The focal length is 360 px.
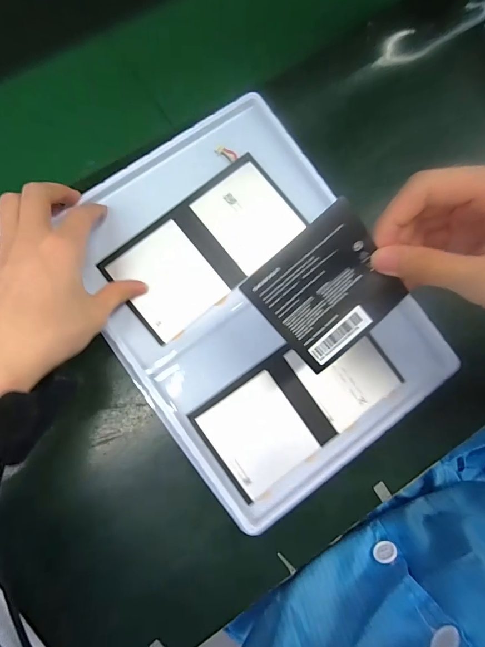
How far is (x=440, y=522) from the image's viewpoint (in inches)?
12.25

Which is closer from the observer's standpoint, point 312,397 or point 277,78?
point 312,397

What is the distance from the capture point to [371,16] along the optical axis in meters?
0.366

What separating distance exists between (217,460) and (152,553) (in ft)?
0.442

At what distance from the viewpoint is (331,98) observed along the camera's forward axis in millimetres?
359

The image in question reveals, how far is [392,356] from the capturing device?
1.060 feet

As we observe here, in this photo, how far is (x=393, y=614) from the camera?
0.237 m

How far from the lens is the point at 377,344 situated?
12.79 inches

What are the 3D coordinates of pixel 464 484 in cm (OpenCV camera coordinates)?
(21.2, 15.3, 34.2)

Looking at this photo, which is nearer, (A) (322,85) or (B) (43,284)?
(B) (43,284)

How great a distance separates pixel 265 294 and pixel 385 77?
1.001 feet

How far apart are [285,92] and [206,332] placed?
0.835 feet

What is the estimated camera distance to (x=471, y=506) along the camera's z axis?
31.8 centimetres

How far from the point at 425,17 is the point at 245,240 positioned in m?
0.298

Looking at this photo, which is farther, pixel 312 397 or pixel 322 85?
pixel 322 85

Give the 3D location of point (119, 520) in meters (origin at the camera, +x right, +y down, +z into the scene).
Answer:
(-0.118, 0.188, 0.342)

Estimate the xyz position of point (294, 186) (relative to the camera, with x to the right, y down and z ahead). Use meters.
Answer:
(0.048, -0.127, 0.333)

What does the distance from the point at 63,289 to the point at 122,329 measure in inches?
3.19

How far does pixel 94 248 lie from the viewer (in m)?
0.318

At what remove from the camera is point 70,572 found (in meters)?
0.305

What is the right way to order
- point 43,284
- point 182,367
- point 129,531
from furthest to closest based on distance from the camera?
point 129,531 → point 182,367 → point 43,284

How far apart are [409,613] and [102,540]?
0.256m

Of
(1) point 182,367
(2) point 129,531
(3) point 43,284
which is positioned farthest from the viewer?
(2) point 129,531
